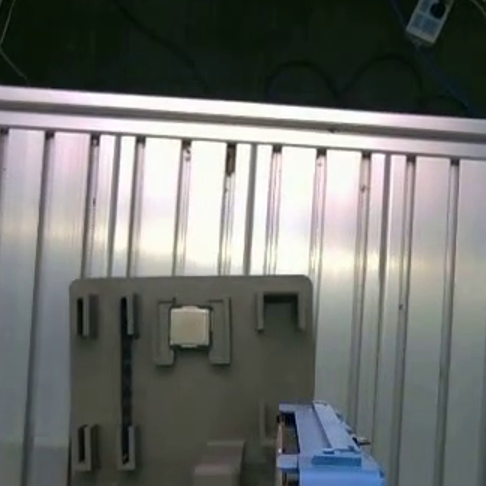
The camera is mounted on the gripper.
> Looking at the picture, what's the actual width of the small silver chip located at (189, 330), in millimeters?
32
